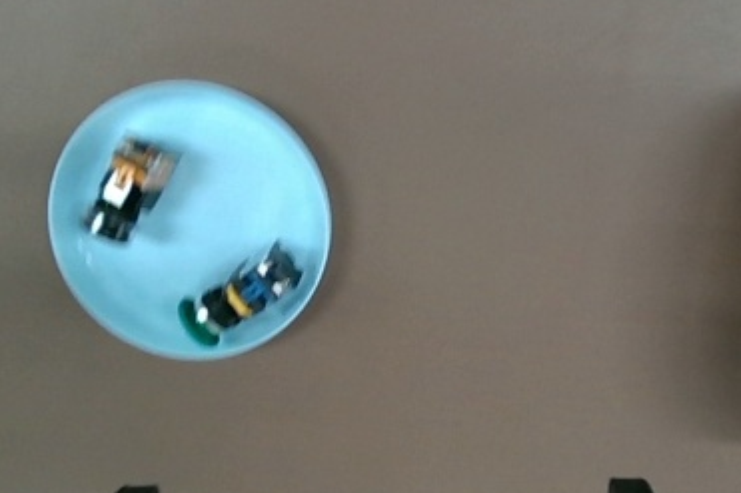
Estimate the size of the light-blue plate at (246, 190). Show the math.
Physical span ~ 18.8 cm
Edges: (87, 118), (290, 321)
Apparent span = sqrt((290 - 87)**2 + (321 - 118)**2) = 287 px
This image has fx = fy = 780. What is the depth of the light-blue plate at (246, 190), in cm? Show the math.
Distance = focal length * physical span / apparent span = 780 * 18.8 / 287 = 51.1 cm
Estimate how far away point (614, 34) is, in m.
0.500
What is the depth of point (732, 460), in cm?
55.9
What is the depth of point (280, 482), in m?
0.565
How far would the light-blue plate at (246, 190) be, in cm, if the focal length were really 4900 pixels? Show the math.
Distance = focal length * physical span / apparent span = 4900 * 18.8 / 287 = 321.0 cm
